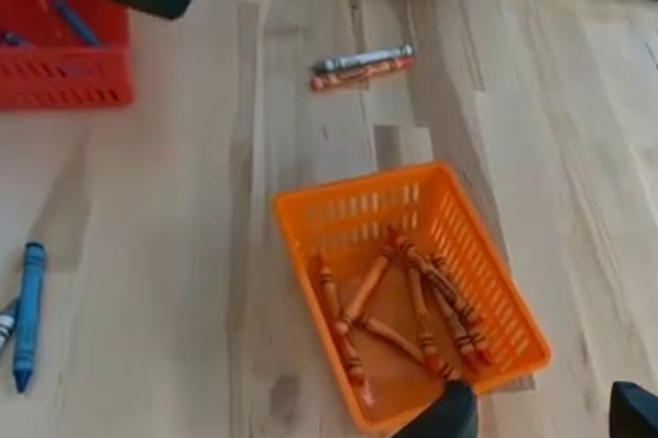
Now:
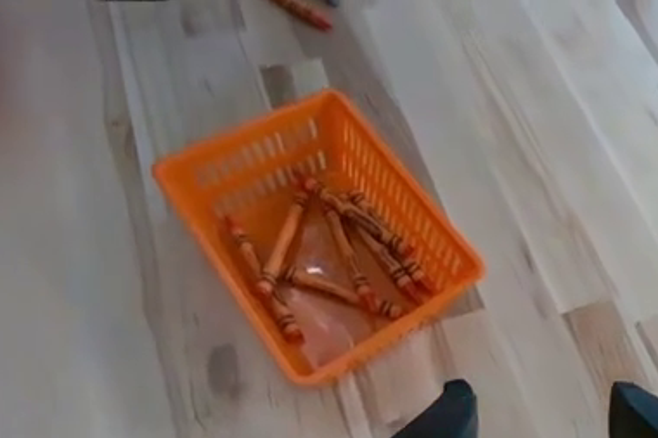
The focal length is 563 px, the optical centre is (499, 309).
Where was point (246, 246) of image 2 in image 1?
[330, 286]
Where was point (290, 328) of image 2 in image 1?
[355, 370]
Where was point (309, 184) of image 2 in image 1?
[399, 240]
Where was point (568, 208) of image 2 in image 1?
[629, 312]
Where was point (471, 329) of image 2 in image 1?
[519, 406]
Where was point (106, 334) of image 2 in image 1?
[187, 339]
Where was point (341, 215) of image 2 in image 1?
[422, 274]
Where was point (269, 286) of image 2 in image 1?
[345, 327]
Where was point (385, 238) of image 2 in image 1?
[458, 304]
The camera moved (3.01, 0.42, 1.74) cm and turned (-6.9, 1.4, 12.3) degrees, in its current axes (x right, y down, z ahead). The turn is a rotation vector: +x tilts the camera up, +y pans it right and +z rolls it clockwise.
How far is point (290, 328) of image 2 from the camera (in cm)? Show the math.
Same point in image 1: (355, 370)
Lens distortion: small
Without the rotation = (355, 370) rotated by (6.9, -1.4, -12.3) degrees = (351, 333)
Disparity in x = 351 - 290 = 61 px
Pixels from centre = 351 - 499 = -148 px
Depth = (focal length × move right - pixels from centre × move ahead) / disparity = (563 × 3.01 - (-148) × 1.74) / 61 = (1694.63 - (-257.52)) / 61 = 1952.15 / 61 = 32.0 cm
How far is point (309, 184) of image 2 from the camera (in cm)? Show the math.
Same point in image 1: (399, 240)
Lens distortion: small
Without the rotation = (399, 240) rotated by (6.9, -1.4, -12.3) degrees = (363, 195)
Disparity in x = 363 - 309 = 54 px
Pixels from centre = 363 - 499 = -136 px
Depth = (focal length × move right - pixels from centre × move ahead) / disparity = (563 × 3.01 - (-136) × 1.74) / 54 = (1694.63 - (-236.64)) / 54 = 1931.27 / 54 = 35.8 cm
